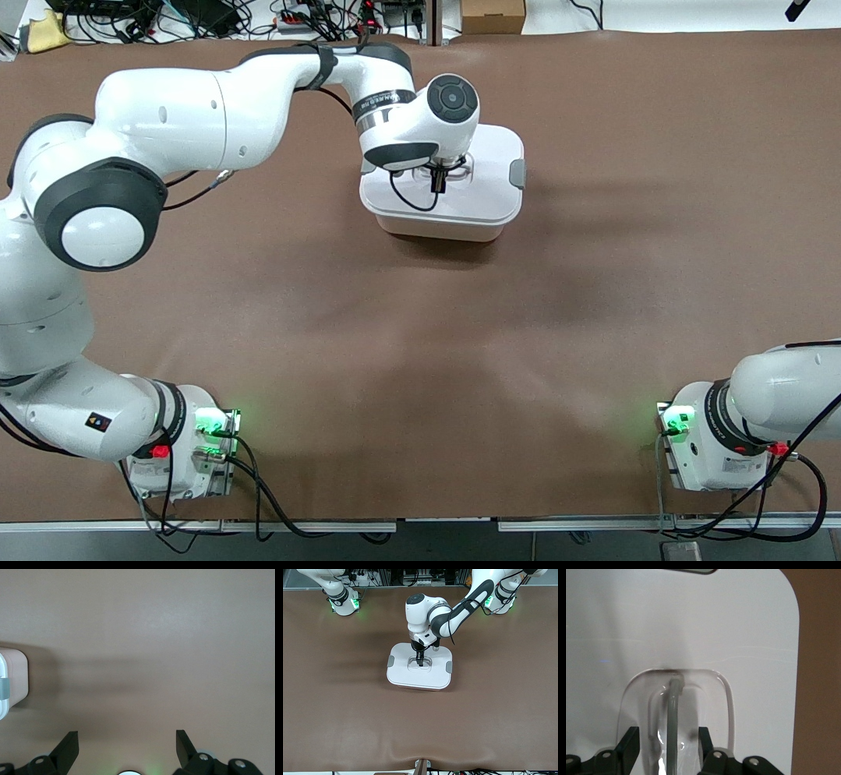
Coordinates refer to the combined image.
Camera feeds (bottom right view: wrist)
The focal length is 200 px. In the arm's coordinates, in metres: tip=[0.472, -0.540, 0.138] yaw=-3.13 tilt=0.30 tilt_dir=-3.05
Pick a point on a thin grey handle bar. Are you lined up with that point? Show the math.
Thin grey handle bar: at (673, 718)
Spot straight below the gripper: (667, 744)
Gap right in the picture ≈ 0.003 m
Gap up in the picture ≈ 0.025 m
Picture right, in the arm's axes = (cos(yaw), sin(yaw)) = (cos(-3.13), sin(-3.13)) = (-1.000, -0.012)
Picture up, in the arm's axes = (-sin(yaw), cos(yaw)) = (0.012, -1.000)
Move = gap right × picture right + gap up × picture up = 0.003 × (-1.000, -0.012) + 0.025 × (0.012, -1.000) = (-0.003, -0.025) m
Target = tip + move = (0.472, -0.540) + (-0.003, -0.025) = (0.469, -0.565) m
Length of the move = √((-0.003)² + (-0.025)²) = 0.025 m
Lined up (within 0.02 m)? 0.025 ≥ 0.02, so no
